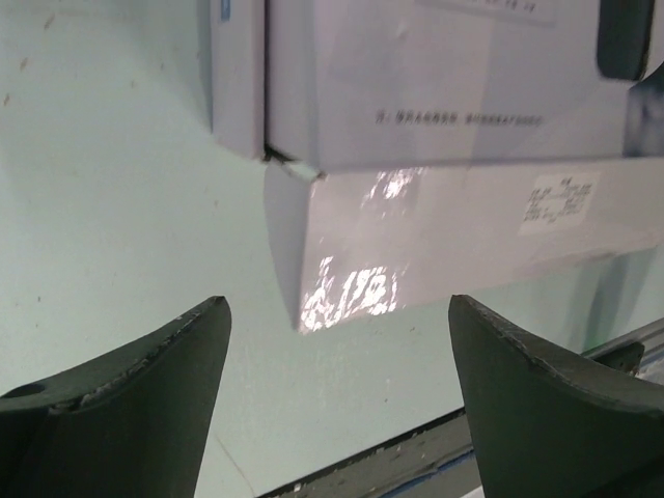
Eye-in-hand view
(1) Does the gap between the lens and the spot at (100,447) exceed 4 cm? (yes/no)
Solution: Yes.
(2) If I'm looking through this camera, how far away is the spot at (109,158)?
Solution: ~20.4 cm.
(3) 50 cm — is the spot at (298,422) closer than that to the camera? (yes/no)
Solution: Yes.
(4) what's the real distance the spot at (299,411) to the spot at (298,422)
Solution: ~1.0 cm.
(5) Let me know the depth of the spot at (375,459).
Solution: ~37.5 cm.
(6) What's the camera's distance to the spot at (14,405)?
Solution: ~6.3 cm.
